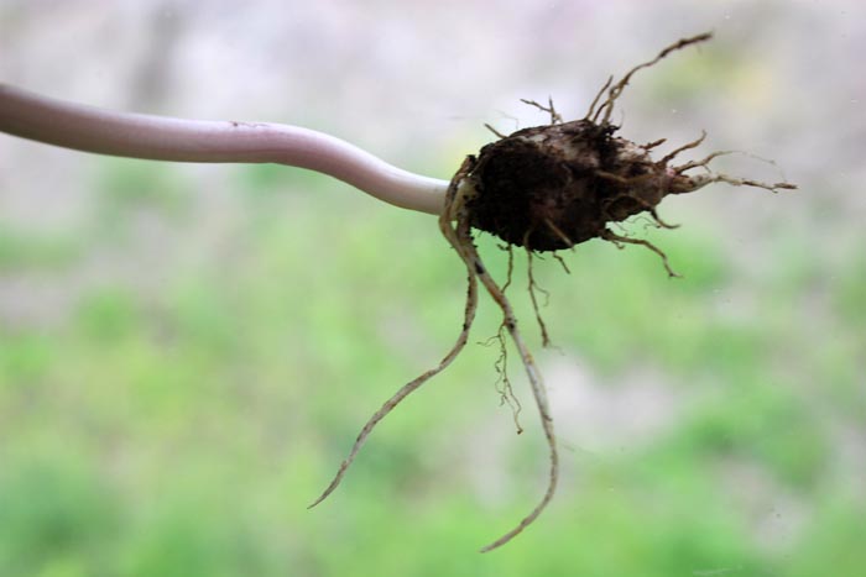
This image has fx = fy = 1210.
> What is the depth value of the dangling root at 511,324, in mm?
166 millimeters.
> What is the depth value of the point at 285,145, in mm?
163 millimeters.
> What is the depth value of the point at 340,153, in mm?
165 millimeters.
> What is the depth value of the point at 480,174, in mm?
162 millimeters.
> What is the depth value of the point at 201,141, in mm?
158 millimeters.
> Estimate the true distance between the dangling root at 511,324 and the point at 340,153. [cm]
3 centimeters.
